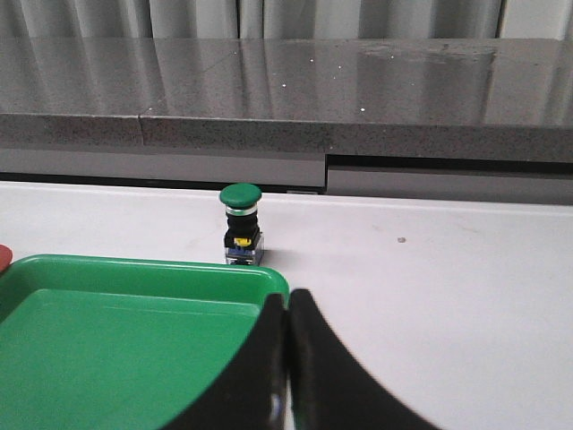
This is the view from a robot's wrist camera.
Judging by eye, the point at (407,38) is 1009 mm from the camera.
Judging by eye, the point at (543,345) is 335 mm from the camera.
Judging by eye, the point at (38,330) is 356 mm from the camera.
